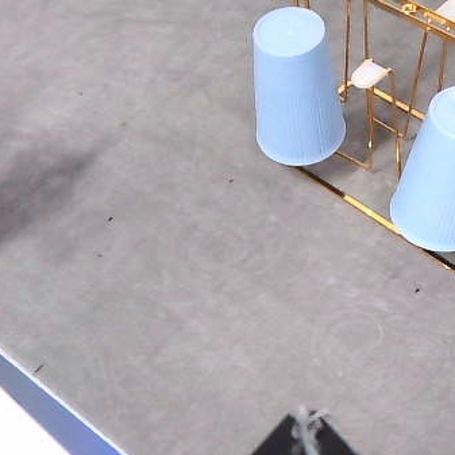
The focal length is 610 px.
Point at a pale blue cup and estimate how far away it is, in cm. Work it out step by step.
Pixel: (300, 114)
Opposite edges: (256, 88), (335, 84)
Span in pixels = √((335 − 256)² + (88 − 84)²) = 79 px
Actual span ≈ 6.4 cm
Depth = focal length × actual span ÷ span in pixels = 610 × 6.4 ÷ 79 = 49.4 cm
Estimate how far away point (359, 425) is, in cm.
47.4
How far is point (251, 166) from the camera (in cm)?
60.1
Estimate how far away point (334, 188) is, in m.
0.580
